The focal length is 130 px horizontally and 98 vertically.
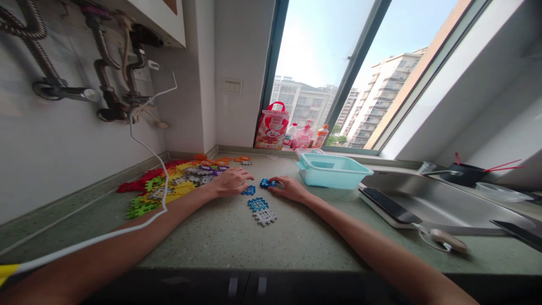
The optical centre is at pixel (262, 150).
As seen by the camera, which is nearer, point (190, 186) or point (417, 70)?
point (190, 186)

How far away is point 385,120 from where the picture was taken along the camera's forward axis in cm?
96.5

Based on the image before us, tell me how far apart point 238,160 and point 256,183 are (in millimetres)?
231

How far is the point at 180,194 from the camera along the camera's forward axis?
380 millimetres

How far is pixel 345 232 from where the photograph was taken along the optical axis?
0.296m

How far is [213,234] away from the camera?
290mm

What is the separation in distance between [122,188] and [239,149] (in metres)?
0.528

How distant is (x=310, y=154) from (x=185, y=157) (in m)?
0.583

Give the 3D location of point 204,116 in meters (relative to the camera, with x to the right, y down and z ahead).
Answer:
(-0.241, -0.187, 0.539)

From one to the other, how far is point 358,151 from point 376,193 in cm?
68.7

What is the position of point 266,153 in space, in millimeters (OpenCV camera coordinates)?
(26, 19, 817)

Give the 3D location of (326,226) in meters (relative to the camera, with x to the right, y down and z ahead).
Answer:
(0.167, 0.260, 0.339)

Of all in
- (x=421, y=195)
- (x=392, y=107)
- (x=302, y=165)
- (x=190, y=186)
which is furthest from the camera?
(x=392, y=107)

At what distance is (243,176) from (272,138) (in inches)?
15.89

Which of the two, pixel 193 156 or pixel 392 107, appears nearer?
pixel 193 156

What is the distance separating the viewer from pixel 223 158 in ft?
2.211

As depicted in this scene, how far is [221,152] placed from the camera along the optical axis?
744 millimetres

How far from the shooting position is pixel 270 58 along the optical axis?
64.2 cm

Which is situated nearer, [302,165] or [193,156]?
[302,165]

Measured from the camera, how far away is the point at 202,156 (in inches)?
23.81

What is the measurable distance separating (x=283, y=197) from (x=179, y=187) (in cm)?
32.4

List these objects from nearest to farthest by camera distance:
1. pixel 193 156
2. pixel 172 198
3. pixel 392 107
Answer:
pixel 172 198 < pixel 193 156 < pixel 392 107

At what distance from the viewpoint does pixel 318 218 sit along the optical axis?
358mm
